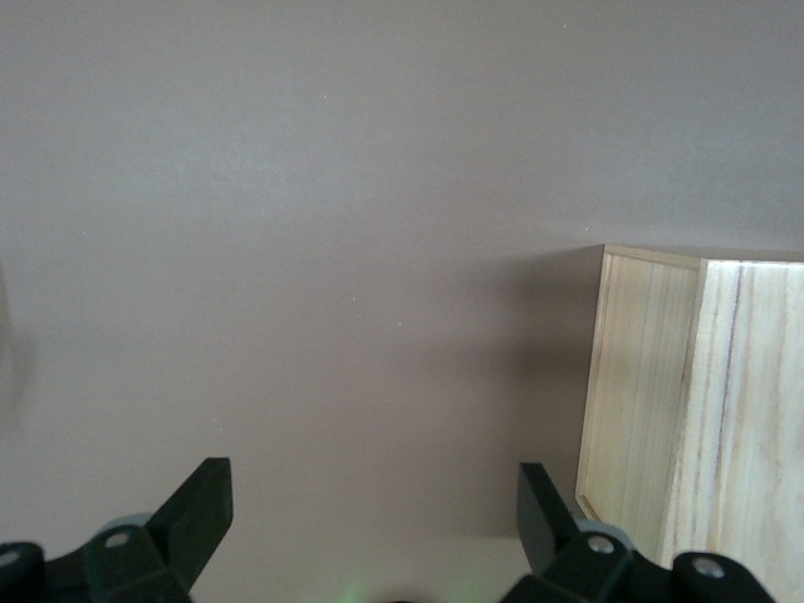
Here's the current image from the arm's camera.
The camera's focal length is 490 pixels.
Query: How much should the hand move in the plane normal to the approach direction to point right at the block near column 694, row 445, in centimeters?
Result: right 26.3 and down 8.2
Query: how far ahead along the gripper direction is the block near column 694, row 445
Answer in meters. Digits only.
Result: 0.255
